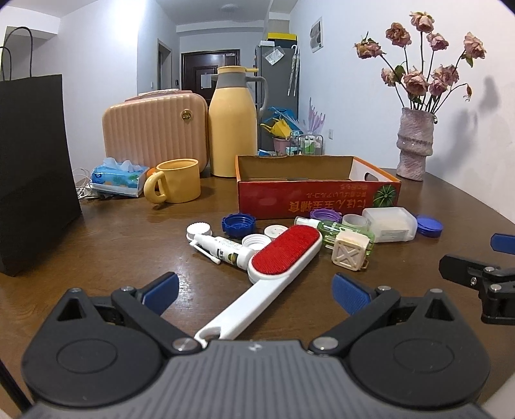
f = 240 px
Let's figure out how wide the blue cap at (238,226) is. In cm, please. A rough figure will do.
~5 cm
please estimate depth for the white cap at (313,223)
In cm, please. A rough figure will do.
~37 cm
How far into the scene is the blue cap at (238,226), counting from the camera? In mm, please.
~398 mm
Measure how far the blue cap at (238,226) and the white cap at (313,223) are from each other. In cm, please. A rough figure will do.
~12 cm
